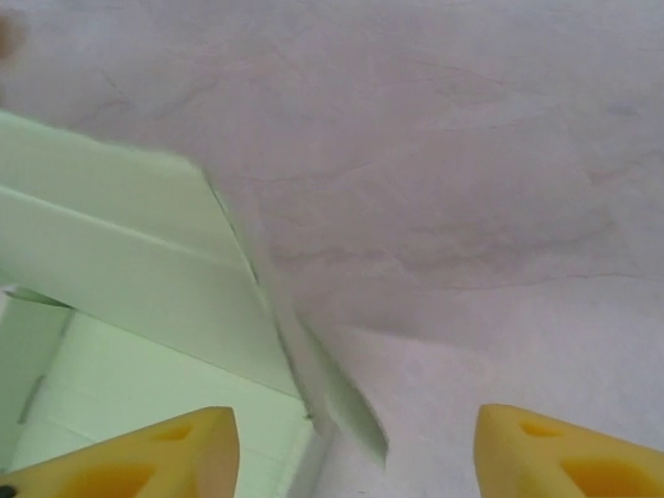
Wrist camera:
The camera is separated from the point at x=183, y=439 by 3.1 inches.
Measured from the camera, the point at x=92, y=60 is 12.1 inches away.
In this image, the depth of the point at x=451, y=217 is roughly 9.0 inches.
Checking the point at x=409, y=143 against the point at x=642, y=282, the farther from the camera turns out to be the point at x=409, y=143.
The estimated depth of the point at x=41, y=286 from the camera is 8.3 inches.
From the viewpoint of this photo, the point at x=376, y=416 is 8.6 inches away.
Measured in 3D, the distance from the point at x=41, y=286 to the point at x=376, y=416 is 5.9 inches.
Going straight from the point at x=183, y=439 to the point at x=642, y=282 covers 7.7 inches.
